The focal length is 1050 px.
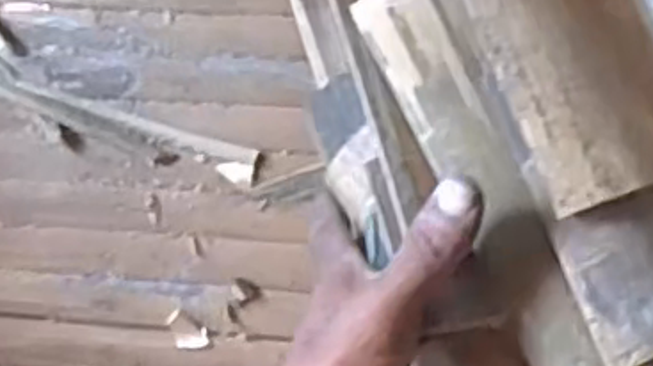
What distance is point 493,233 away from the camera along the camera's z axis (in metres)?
0.41

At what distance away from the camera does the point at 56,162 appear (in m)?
0.56

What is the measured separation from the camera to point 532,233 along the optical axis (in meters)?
0.41

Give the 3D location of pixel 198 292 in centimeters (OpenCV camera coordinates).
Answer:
(-6.6, 5.6, 55.0)

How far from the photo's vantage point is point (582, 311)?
0.40 metres

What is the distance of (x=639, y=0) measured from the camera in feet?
1.45

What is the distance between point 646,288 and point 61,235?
311 mm

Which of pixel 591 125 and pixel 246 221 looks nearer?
pixel 591 125

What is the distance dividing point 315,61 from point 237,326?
0.14 metres

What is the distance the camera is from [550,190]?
39.6cm

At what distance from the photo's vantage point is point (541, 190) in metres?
0.40

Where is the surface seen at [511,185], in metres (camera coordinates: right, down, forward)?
(0.073, 0.001, 0.412)

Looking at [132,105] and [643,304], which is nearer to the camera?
[643,304]

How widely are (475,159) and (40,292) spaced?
264 millimetres

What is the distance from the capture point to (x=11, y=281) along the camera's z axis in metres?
0.57

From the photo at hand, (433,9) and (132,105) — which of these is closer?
(433,9)

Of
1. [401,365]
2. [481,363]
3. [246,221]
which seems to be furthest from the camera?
[246,221]

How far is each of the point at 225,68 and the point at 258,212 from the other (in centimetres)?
7.7

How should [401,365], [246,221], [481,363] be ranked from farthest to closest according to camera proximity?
[246,221]
[481,363]
[401,365]

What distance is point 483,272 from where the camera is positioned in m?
0.42

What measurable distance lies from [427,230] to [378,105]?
65 mm

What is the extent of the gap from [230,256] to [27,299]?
0.11 m

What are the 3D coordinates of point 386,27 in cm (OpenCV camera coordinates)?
(2.5, -6.4, 42.9)
